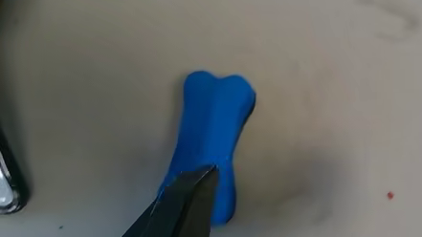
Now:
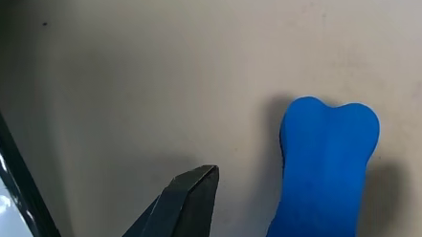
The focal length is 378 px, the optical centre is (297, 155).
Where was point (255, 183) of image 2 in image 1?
[166, 137]
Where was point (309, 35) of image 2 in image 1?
[213, 29]
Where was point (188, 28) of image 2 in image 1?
[124, 23]
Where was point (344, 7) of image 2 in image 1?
[241, 8]
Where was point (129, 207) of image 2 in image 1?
[73, 156]
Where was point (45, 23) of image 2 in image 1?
[17, 19]
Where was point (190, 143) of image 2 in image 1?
[121, 109]
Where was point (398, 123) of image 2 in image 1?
[277, 94]
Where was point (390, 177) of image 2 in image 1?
[270, 134]
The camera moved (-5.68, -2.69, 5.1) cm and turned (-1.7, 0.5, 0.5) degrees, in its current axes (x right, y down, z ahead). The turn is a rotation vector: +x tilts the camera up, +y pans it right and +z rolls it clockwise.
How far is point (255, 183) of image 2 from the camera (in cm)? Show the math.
In image 1: (166, 137)
Lens distortion: small
With the camera's turn undone = (166, 137) rotated by (1.7, -0.5, -0.5) degrees = (162, 127)
Shift in x = 162 - 255 = -93 px
Pixels from centre = 162 - 297 = -135 px
Depth = (focal length · move right - pixels from centre · move ahead) / shift = (378 · (-5.68) - (-135) · 5.1) / (-93) = (-2147.04 - (-688.5)) / (-93) = -1458.54 / (-93) = 15.7 cm
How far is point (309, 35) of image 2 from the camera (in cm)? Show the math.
In image 1: (213, 29)
Lens distortion: small
With the camera's turn undone = (213, 29) rotated by (1.7, -0.5, -0.5) degrees = (207, 17)
Shift in x = 207 - 309 = -102 px
Pixels from centre = 207 - 297 = -90 px
Depth = (focal length · move right - pixels from centre · move ahead) / shift = (378 · (-5.68) - (-90) · 5.1) / (-102) = (-2147.04 - (-459)) / (-102) = -1688.04 / (-102) = 16.5 cm
